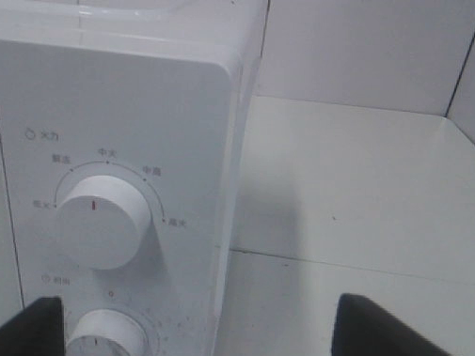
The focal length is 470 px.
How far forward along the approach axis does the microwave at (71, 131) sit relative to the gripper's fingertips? 8.5 cm
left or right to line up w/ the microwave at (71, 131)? Left
